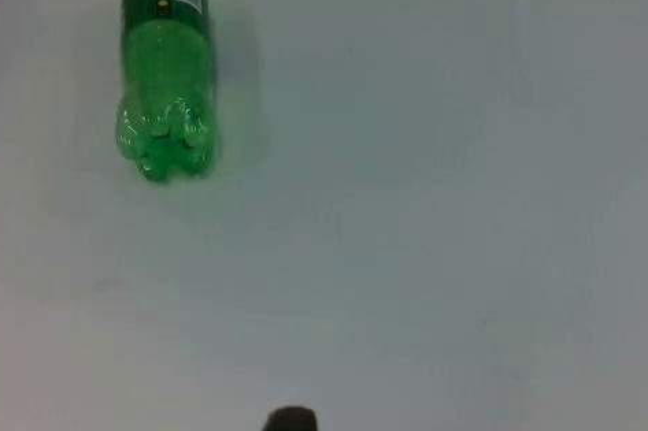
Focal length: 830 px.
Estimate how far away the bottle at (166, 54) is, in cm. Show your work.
Physical span ≈ 6.0 cm
Opposite edges: (122, 54), (213, 54)
Span in pixels = 213 - 122 = 91 px
Depth = focal length · physical span / span in pixels = 830 · 6.0 / 91 = 54.7 cm
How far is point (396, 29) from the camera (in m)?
0.642
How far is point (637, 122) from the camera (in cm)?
56.6
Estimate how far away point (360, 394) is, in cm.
44.2
